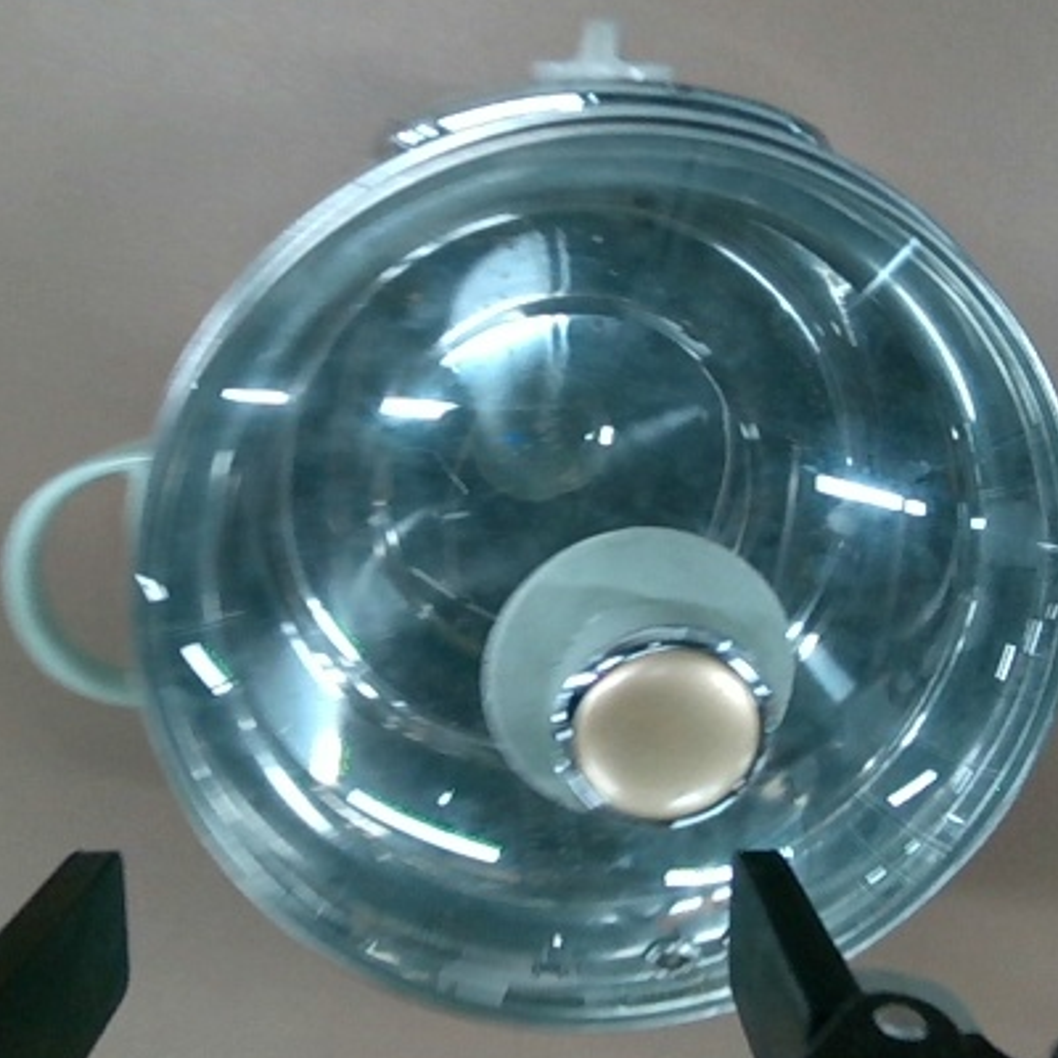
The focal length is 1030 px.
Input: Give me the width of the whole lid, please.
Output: 243 millimeters
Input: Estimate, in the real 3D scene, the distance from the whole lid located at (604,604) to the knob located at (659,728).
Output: 28 millimeters
